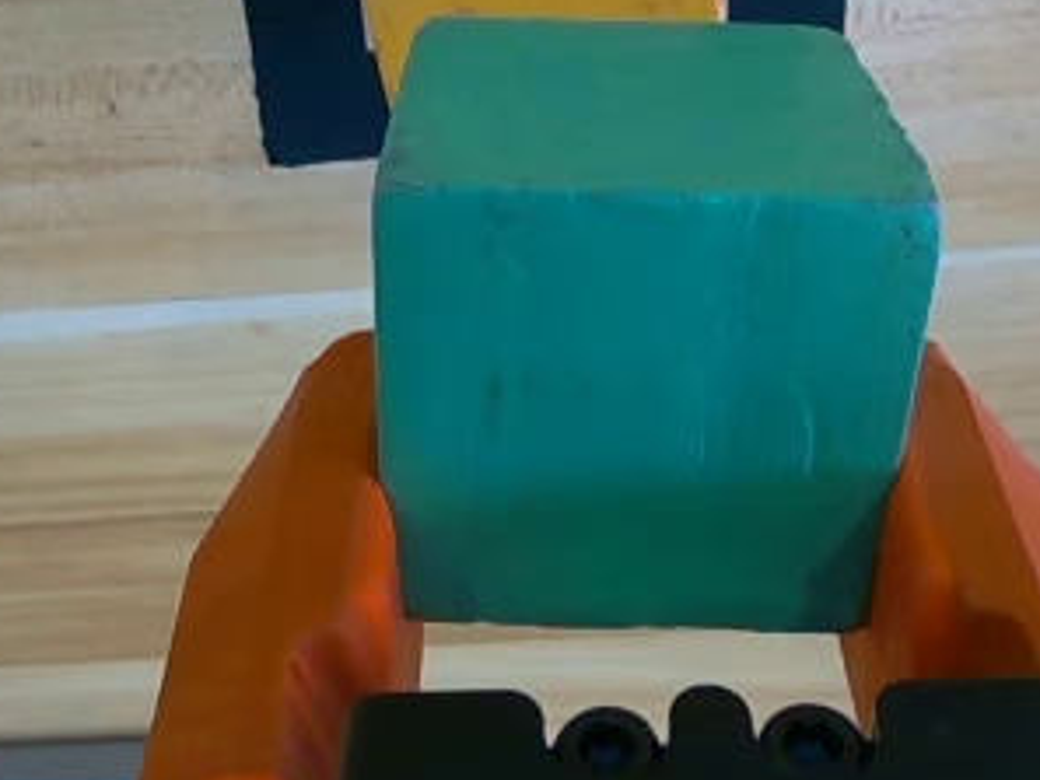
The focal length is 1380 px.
<question>How wide is the green cube where the fingers would close on it?
(1) 40 mm
(2) 19 mm
(3) 4 mm
(4) 9 mm</question>
<answer>1</answer>
